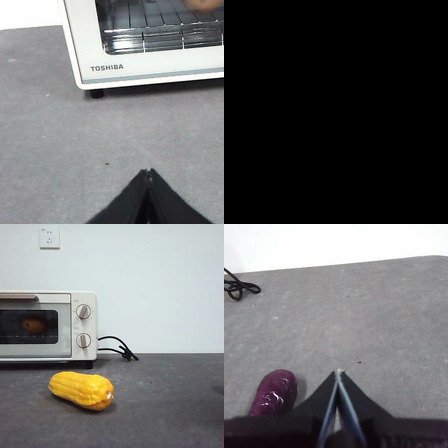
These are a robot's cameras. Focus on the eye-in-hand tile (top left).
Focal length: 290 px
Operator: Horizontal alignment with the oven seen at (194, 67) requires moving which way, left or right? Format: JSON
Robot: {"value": "right"}
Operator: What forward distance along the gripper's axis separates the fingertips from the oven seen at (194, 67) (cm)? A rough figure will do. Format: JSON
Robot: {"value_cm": 28}
